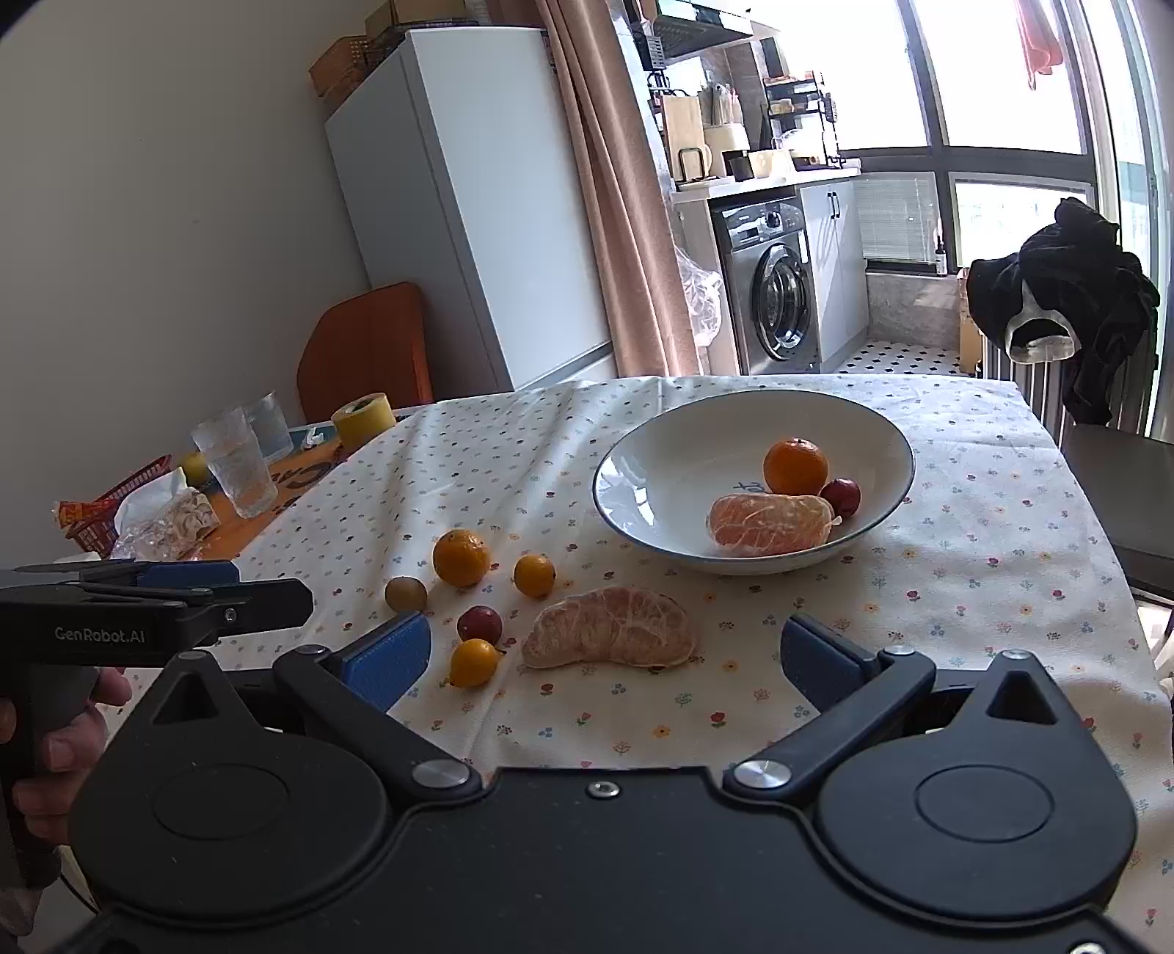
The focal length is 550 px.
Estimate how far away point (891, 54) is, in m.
1.72
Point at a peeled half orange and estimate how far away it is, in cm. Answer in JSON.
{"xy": [771, 523], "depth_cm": 28.7}
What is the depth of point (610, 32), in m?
1.02
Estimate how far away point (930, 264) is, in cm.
222.0
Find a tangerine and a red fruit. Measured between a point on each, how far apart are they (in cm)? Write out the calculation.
Tangerine: at (795, 467), depth ≈ 32.5 cm
Red fruit: at (479, 624), depth ≈ 28.9 cm
Difference across the image ≈ 20.6 cm
Depth difference = 32.5 - 28.9 = 3.6 cm
Straight-line distance = sqrt(difference across the image^2 + depth difference^2) = sqrt(20.6^2 + 3.6^2) = 20.9 cm
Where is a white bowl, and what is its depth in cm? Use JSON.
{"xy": [639, 463], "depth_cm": 39.1}
